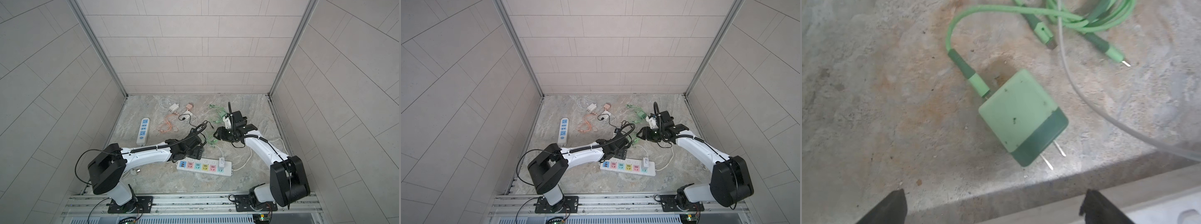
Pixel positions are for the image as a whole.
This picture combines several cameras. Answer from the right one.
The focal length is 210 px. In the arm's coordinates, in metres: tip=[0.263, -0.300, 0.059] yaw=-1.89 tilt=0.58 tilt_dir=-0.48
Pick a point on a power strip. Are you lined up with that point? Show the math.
Power strip: at (1157, 221)
Going straight down, the gripper lands at: (985, 166)
Error right in the image ≈ 0.103 m
Error up in the image ≈ -0.026 m
Image right, in the arm's axes = (cos(yaw), sin(yaw)) = (cos(-1.89), sin(-1.89)) = (-0.314, -0.949)
Image up, in the arm's axes = (-sin(yaw), cos(yaw)) = (0.949, -0.314)
Move = error right × image right + error up × image up = 0.103 × (-0.314, -0.949) + (-0.026) × (0.949, -0.314) = (-0.057, -0.090) m
New position = tip + move = (0.263, -0.300) + (-0.057, -0.090) = (0.206, -0.390) m
Length of the move = √((-0.057)² + (-0.090)²) = 0.107 m
Lined up (within 0.02 m)? 0.107 ≥ 0.02, so no
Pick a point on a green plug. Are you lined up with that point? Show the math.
Green plug: at (1021, 117)
Going straight down, the gripper lands at: (985, 166)
Error right in the image ≈ 0.021 m
Error up in the image ≈ 0.033 m
Image right, in the arm's axes = (cos(yaw), sin(yaw)) = (cos(-1.89), sin(-1.89)) = (-0.314, -0.949)
Image up, in the arm's axes = (-sin(yaw), cos(yaw)) = (0.949, -0.314)
Move = error right × image right + error up × image up = 0.021 × (-0.314, -0.949) + 0.033 × (0.949, -0.314) = (0.025, -0.030) m
New position = tip + move = (0.263, -0.300) + (0.025, -0.030) = (0.288, -0.330) m
Length of the move = √(0.025² + (-0.030)²) = 0.039 m
Lined up (within 0.02 m)? 0.039 ≥ 0.02, so no
